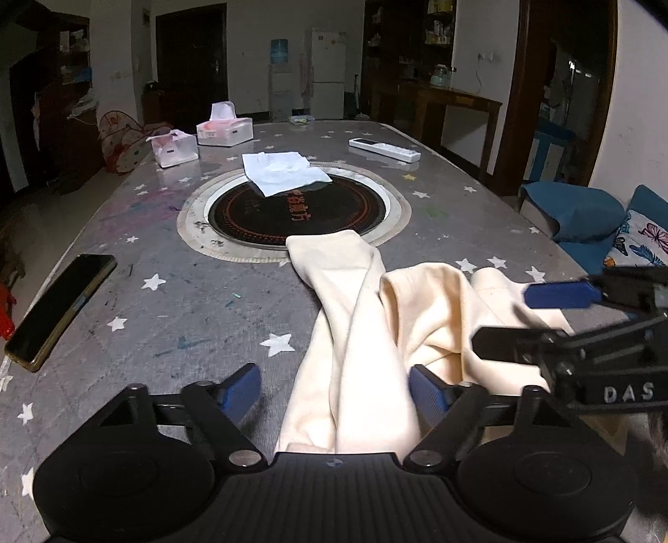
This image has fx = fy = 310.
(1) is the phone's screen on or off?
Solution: The phone's screen looks off, it's just dark.
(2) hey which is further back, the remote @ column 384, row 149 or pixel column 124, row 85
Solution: pixel column 124, row 85
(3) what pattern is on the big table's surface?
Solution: It has white stars scattered over a grey background.
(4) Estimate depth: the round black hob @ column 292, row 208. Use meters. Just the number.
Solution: 0.387
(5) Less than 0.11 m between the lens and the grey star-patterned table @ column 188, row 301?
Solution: No.
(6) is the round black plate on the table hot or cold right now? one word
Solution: Unknown
